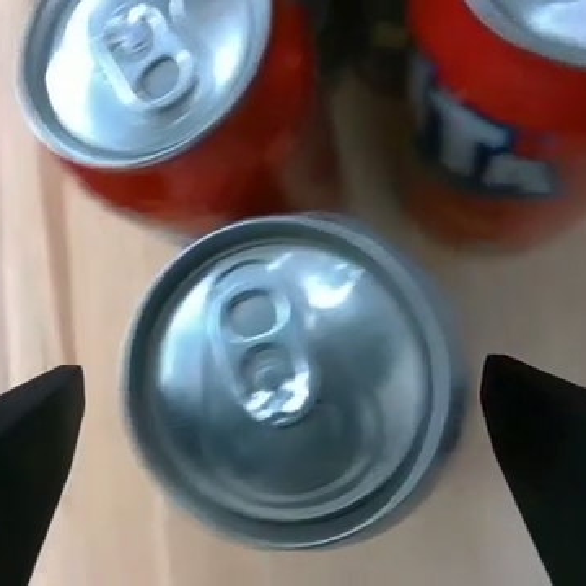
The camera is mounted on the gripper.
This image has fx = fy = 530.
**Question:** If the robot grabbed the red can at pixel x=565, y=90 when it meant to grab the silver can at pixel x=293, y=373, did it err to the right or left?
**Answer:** right

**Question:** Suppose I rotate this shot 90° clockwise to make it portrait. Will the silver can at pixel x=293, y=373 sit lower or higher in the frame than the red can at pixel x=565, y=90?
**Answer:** higher

